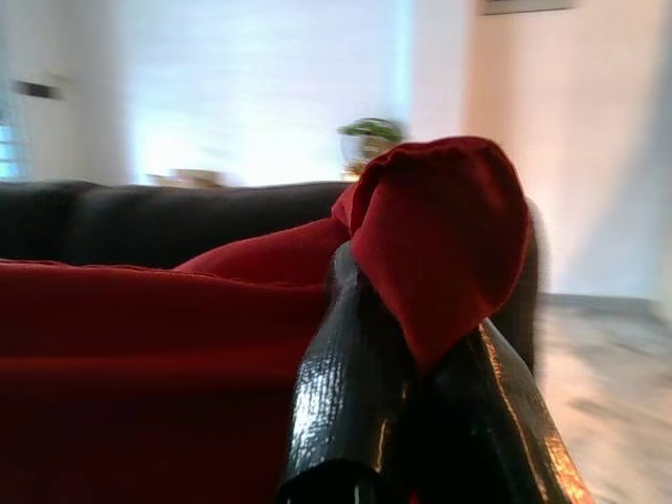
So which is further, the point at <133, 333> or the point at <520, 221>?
point at <133, 333>
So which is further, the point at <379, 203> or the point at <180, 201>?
point at <180, 201>
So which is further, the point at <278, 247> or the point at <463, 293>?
point at <278, 247>
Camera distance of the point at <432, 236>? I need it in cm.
6.3
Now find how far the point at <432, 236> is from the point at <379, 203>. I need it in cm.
1.0
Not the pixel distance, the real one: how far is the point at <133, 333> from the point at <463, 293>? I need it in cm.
6.9
